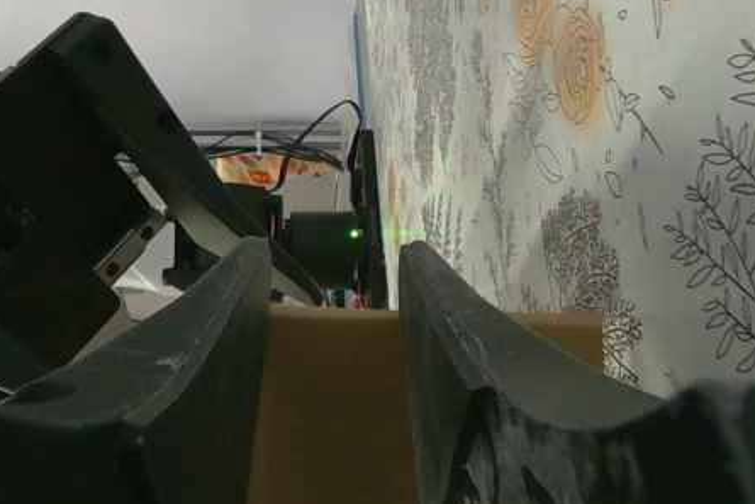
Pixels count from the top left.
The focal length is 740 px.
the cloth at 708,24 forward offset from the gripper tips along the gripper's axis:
11mm
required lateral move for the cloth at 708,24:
right
